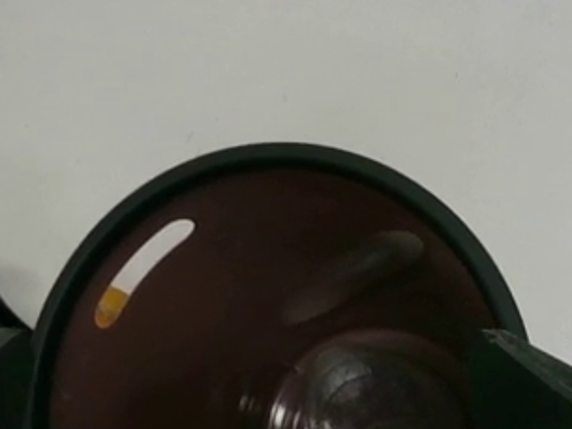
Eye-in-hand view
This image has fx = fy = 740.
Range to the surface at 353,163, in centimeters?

27.4 cm.

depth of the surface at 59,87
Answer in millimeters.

666 mm.

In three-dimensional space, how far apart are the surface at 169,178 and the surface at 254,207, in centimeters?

4.2 cm.

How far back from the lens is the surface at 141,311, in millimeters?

333 mm.

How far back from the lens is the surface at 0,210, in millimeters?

636 mm.

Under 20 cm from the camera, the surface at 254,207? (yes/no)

No.

